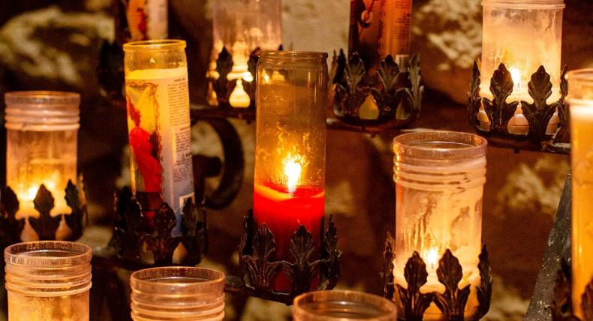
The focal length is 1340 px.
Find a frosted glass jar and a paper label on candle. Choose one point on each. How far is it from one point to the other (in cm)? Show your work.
Frosted glass jar: pixel (40, 146), depth ~ 126.7 cm
Paper label on candle: pixel (160, 136), depth ~ 117.2 cm
Offset across the image ~ 12.3 cm
Depth offset = 126.7 - 117.2 = 9.5 cm
Straight-line distance = sqrt(offset across the image**2 + depth offset**2) = sqrt(12.3**2 + 9.5**2) = 15.5 cm
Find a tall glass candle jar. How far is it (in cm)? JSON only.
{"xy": [289, 145], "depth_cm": 110.5}
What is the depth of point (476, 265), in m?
1.041
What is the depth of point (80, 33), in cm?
144.3
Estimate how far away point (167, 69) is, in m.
1.166
